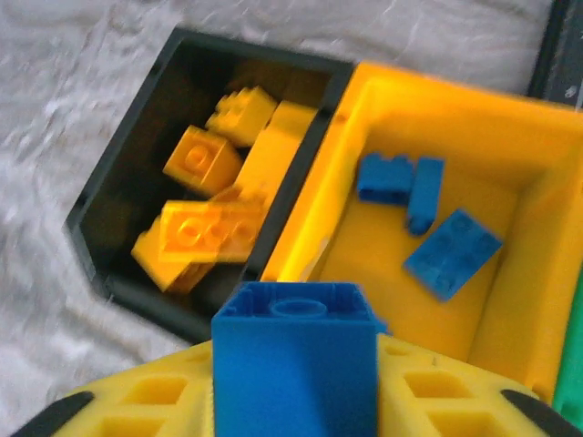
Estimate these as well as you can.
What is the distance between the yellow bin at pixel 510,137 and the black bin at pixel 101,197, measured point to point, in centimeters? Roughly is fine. 22
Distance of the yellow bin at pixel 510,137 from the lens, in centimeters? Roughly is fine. 18
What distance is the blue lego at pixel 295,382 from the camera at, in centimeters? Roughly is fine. 7
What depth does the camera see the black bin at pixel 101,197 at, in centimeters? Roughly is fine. 21
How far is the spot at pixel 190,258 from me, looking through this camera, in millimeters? 210
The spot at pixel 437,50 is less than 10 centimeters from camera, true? no
